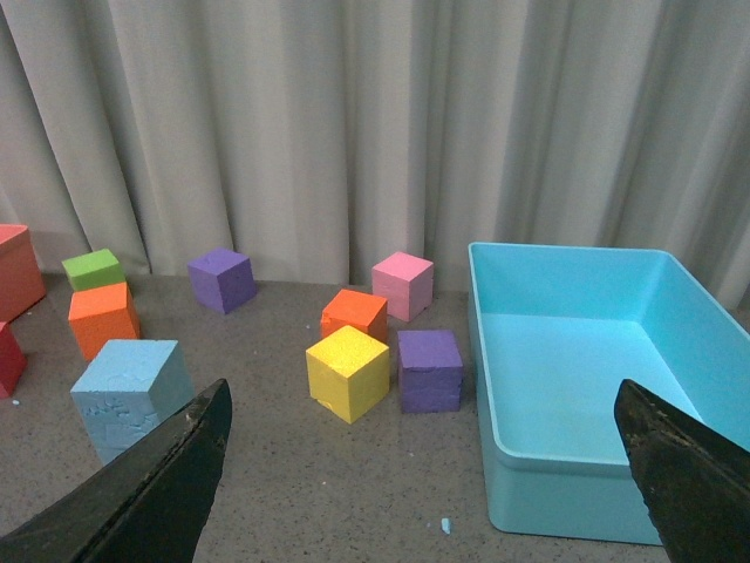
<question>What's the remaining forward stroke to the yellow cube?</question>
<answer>26.9 centimeters.</answer>
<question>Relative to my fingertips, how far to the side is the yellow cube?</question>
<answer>Left by 3.5 centimeters.</answer>
